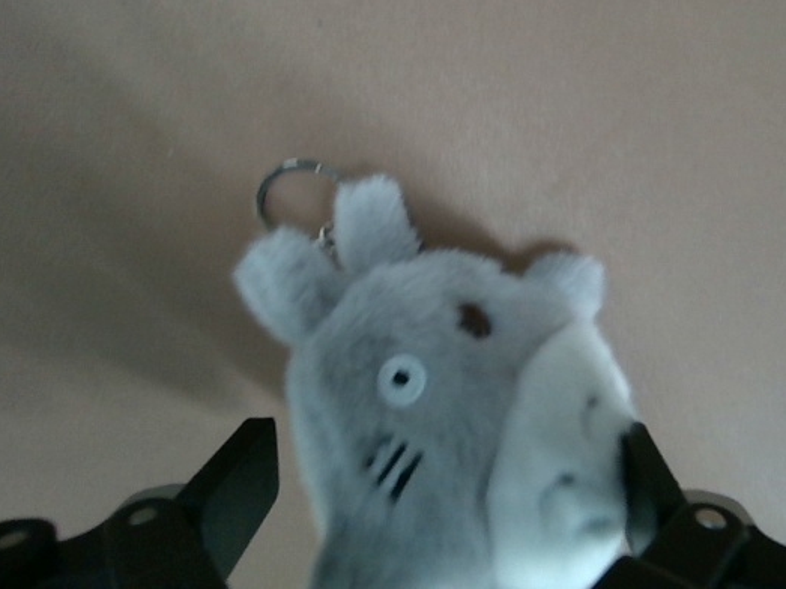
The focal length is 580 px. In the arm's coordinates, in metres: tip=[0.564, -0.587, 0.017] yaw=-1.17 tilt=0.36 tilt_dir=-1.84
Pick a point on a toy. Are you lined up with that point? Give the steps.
Toy: at (447, 424)
Where the gripper would land: (444, 455)
Gap right in the image ≈ -0.004 m
Gap up in the image ≈ 0.028 m
Image right, in the arm's axes = (cos(yaw), sin(yaw)) = (cos(-1.17), sin(-1.17)) = (0.390, -0.921)
Image up, in the arm's axes = (-sin(yaw), cos(yaw)) = (0.921, 0.390)
Move = gap right * image right + gap up * image up = -0.004 * (0.390, -0.921) + 0.028 * (0.921, 0.390) = (0.024, 0.015) m
Target = tip + move = (0.564, -0.587) + (0.024, 0.015) = (0.588, -0.572) m
Length of the move = sqrt(0.024^2 + 0.015^2) = 0.028 m
Lined up (within 0.02 m)? 0.028 >= 0.02, so no
